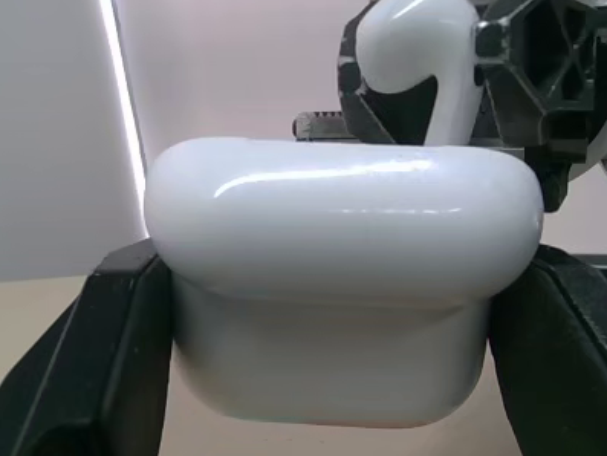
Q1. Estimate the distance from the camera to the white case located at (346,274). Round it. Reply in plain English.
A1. The estimated depth of the white case located at (346,274) from the camera is 0.08 m.

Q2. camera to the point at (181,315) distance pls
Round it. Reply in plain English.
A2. The depth of the point at (181,315) is 0.09 m.

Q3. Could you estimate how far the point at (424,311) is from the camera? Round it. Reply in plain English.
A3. The z-distance from the camera to the point at (424,311) is 0.09 m.

